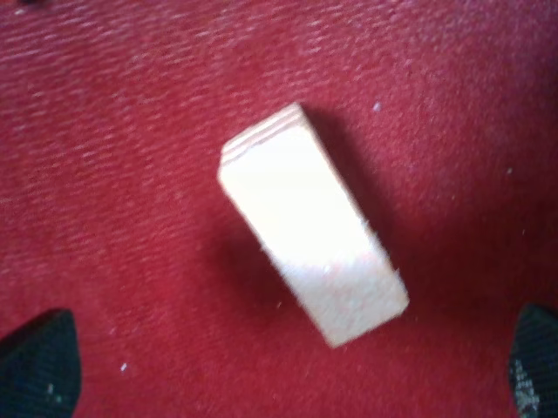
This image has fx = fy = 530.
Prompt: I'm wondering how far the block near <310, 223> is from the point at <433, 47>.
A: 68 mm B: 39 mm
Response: A

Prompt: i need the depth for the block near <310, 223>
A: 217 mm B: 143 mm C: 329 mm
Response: B

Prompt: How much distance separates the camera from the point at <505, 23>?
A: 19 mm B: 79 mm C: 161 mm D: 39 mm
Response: C

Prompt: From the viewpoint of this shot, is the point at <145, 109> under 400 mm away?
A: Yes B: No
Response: A

